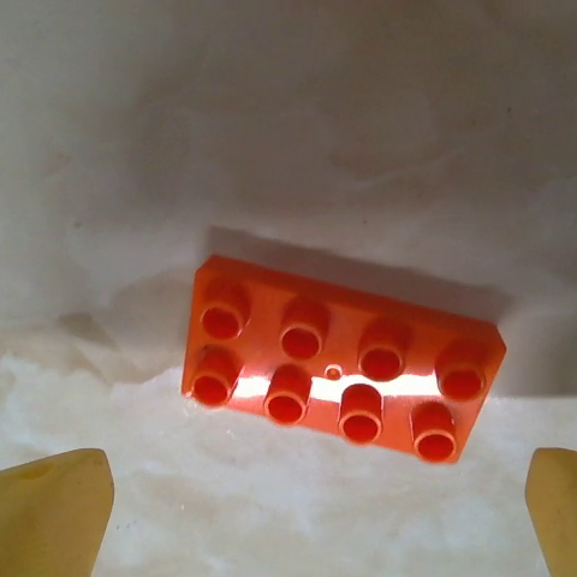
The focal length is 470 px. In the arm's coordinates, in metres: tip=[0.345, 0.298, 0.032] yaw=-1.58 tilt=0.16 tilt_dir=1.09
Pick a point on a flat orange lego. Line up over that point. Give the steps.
Flat orange lego: pixel (340, 361)
Going straight down, the gripper lands at: (328, 423)
Offset right in the picture ≈ 0.003 m
Offset up in the picture ≈ 0.017 m
Picture right, in the arm's axes = (cos(yaw), sin(yaw)) = (cos(-1.58), sin(-1.58)) = (-0.009, -1.000)
Picture up, in the arm's axes = (-sin(yaw), cos(yaw)) = (1.000, -0.009)
Move = offset right * picture right + offset up * picture up = 0.003 * (-0.009, -1.000) + 0.017 * (1.000, -0.009) = (0.017, -0.003) m
Goal = tip + move = (0.345, 0.298) + (0.017, -0.003) = (0.362, 0.295) m
Distance to move = sqrt(0.017^2 + (-0.003)^2) = 0.017 m
Lined up to begin with (within 0.02 m)? 0.017 < 0.02, so yes
